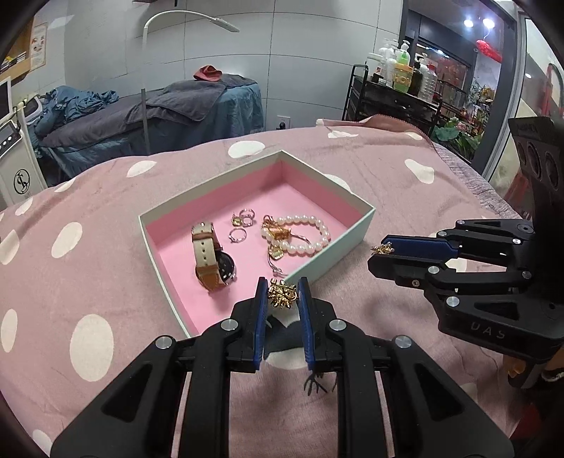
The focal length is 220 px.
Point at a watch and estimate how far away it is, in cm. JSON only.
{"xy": [216, 271], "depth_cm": 16.2}
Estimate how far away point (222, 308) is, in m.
0.182
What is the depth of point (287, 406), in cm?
12.1
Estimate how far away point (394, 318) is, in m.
0.168
